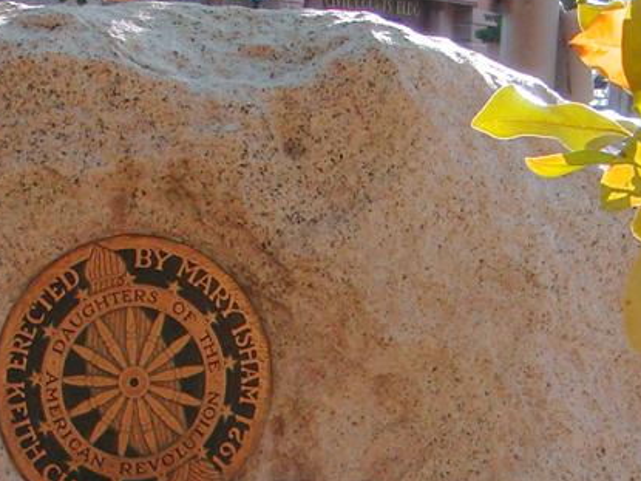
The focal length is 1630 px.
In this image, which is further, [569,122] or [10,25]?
[10,25]

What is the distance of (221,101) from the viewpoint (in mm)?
4066

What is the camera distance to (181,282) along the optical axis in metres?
4.05

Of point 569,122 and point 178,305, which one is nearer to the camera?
point 569,122

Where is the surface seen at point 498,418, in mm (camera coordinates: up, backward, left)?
(-455, -4187, -454)

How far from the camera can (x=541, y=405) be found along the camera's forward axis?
4227 millimetres

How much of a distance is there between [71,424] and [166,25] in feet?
3.63

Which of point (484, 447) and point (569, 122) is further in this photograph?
point (484, 447)

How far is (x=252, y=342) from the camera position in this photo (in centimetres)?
409

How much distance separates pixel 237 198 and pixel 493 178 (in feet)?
2.29

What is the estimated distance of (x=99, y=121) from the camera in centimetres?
395

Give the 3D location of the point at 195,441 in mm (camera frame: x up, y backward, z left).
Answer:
(-504, -4072, 314)

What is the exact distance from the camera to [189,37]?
4.36m

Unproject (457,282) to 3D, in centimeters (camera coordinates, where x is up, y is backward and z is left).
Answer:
(-11, -419, -35)

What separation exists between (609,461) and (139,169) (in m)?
1.46

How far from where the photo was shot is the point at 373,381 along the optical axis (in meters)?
4.13

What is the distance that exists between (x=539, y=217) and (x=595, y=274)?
0.22 meters

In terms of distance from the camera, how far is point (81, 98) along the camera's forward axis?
3950mm

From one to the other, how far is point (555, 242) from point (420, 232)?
0.41m

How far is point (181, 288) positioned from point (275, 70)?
2.09 feet

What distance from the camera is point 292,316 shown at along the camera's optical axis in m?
4.10
